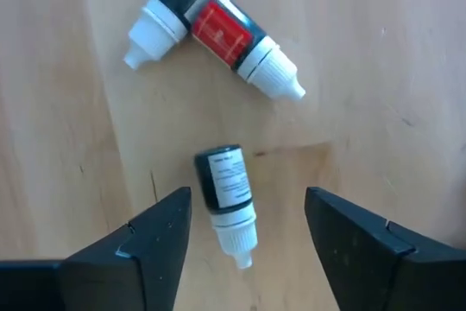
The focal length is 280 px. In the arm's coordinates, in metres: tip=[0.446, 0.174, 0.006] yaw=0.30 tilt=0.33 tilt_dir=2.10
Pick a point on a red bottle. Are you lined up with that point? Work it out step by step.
Red bottle: at (234, 43)
Going straight down, the gripper lands at: (256, 202)
Gap right in the image ~ -0.008 m
Gap up in the image ~ 0.059 m
Image right, in the arm's axes = (cos(yaw), sin(yaw)) = (cos(0.30), sin(0.30)) = (0.955, 0.296)
Image up, in the arm's axes = (-sin(yaw), cos(yaw)) = (-0.296, 0.955)
Move = gap right * image right + gap up * image up = -0.008 * (0.955, 0.296) + 0.059 * (-0.296, 0.955) = (-0.025, 0.054) m
Target = tip + move = (0.446, 0.174) + (-0.025, 0.054) = (0.421, 0.228) m
Distance to move = sqrt((-0.025)**2 + 0.054**2) = 0.060 m
Lined up (within 0.02 m)? 0.060 >= 0.02, so no
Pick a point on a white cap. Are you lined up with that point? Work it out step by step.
White cap: at (236, 230)
Going straight down, the gripper lands at: (256, 202)
Gap right in the image ~ -0.008 m
Gap up in the image ~ -0.008 m
Image right, in the arm's axes = (cos(yaw), sin(yaw)) = (cos(0.30), sin(0.30)) = (0.955, 0.296)
Image up, in the arm's axes = (-sin(yaw), cos(yaw)) = (-0.296, 0.955)
Move = gap right * image right + gap up * image up = -0.008 * (0.955, 0.296) + (-0.008) * (-0.296, 0.955) = (-0.005, -0.010) m
Target = tip + move = (0.446, 0.174) + (-0.005, -0.010) = (0.441, 0.164) m
Distance to move = sqrt((-0.005)**2 + (-0.010)**2) = 0.011 m
Lined up (within 0.02 m)? 0.011 < 0.02, so yes
